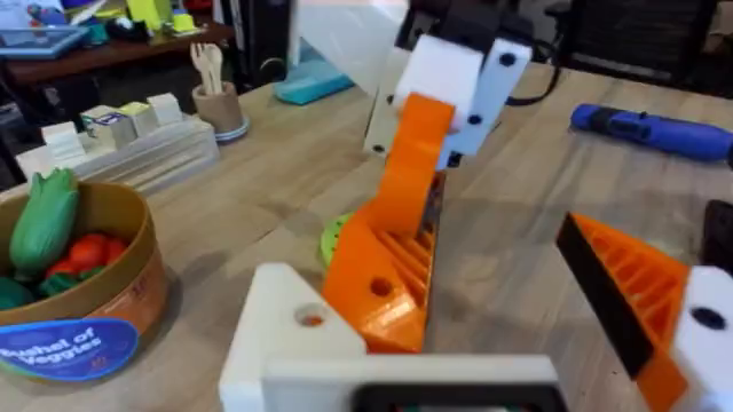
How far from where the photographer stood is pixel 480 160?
0.566 meters

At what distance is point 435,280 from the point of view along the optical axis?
39.1 centimetres

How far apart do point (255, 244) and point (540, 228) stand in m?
0.304

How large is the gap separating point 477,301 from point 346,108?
0.435 metres

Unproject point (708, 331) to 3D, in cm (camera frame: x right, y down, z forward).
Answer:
(8.6, 3.0, 10.4)

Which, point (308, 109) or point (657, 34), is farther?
point (657, 34)

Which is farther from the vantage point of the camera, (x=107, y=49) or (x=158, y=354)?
(x=107, y=49)

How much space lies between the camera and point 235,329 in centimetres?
34.6

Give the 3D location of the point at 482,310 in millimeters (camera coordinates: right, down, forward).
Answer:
(104, 87, 363)

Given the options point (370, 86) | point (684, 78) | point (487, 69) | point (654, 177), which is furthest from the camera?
point (684, 78)

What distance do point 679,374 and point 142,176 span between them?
531mm

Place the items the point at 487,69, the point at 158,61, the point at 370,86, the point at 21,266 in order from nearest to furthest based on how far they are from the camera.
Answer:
the point at 487,69, the point at 370,86, the point at 21,266, the point at 158,61

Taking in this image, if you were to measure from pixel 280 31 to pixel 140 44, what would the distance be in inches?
52.17

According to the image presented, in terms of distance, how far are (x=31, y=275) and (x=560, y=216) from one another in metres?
0.501

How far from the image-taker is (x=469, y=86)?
0.176 m

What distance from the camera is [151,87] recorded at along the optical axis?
9.132 ft

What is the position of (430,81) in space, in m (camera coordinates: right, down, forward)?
(0.028, -0.054, 0.174)

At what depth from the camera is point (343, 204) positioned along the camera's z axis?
48.6 cm

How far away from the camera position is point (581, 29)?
5.240ft

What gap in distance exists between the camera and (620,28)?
4.957 ft

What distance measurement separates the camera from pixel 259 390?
0.285 ft

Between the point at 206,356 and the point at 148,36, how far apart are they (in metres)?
1.382

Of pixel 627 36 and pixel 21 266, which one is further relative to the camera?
pixel 627 36
